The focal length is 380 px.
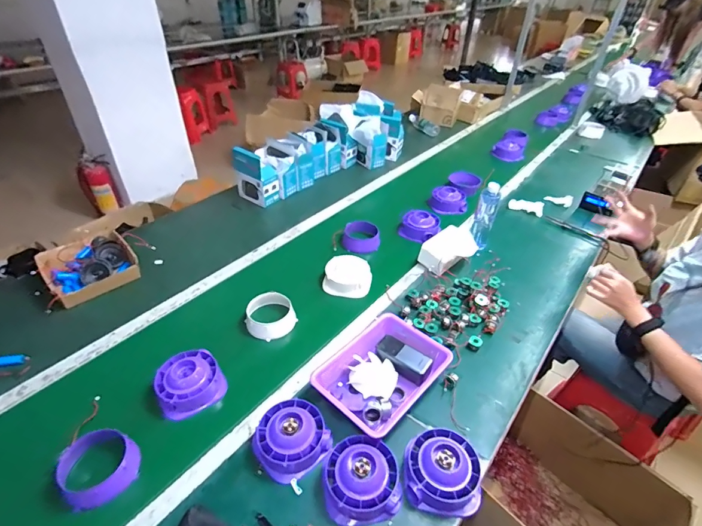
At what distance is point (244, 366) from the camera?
0.90 meters

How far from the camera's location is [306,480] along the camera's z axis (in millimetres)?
698

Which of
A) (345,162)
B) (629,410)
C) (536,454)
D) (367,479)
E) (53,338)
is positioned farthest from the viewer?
(345,162)

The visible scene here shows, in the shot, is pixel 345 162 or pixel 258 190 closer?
pixel 258 190

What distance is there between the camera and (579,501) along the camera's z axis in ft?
4.07

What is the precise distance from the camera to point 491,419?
780 millimetres

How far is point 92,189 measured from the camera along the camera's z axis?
2249 millimetres

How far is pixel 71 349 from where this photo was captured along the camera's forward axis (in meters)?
0.93

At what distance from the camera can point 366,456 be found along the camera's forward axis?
0.67 meters

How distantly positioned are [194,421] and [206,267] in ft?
1.58

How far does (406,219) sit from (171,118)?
5.931 ft

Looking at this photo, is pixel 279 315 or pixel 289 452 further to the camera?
pixel 279 315

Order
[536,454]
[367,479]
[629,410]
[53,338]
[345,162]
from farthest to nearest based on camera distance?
[345,162] → [536,454] → [629,410] → [53,338] → [367,479]

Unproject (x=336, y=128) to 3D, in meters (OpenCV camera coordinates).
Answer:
(-0.057, -0.544, 1.547)

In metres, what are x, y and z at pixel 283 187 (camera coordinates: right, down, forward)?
(-0.252, -0.284, 1.430)

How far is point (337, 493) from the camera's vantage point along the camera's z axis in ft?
2.13

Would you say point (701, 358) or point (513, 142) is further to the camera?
point (513, 142)

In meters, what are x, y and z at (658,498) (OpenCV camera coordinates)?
(0.812, 0.622, 1.009)

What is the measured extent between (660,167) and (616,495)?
2.02 meters

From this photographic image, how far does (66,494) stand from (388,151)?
5.042ft

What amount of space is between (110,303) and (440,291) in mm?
902

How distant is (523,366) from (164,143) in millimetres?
2360

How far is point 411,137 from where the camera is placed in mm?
2152
